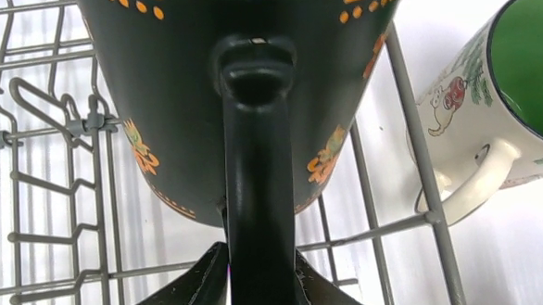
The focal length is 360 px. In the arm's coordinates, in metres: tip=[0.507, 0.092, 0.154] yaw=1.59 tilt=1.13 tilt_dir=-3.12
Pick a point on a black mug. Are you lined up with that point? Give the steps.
Black mug: at (244, 95)
Going straight down, the gripper lands at: (253, 249)
Offset right in the picture ≈ -0.001 m
Offset up in the picture ≈ 0.025 m
Picture right, in the arm's axes = (cos(yaw), sin(yaw)) = (cos(1.59), sin(1.59)) = (-0.019, 1.000)
Picture up, in the arm's axes = (-sin(yaw), cos(yaw)) = (-1.000, -0.019)
Move = offset right * picture right + offset up * picture up = -0.001 * (-0.019, 1.000) + 0.025 * (-1.000, -0.019) = (-0.025, -0.001) m
Goal = tip + move = (0.507, 0.092) + (-0.025, -0.001) = (0.482, 0.091) m
Distance to move = sqrt((-0.025)^2 + (-0.001)^2) = 0.025 m
Lined up (within 0.02 m)? 0.025 >= 0.02, so no
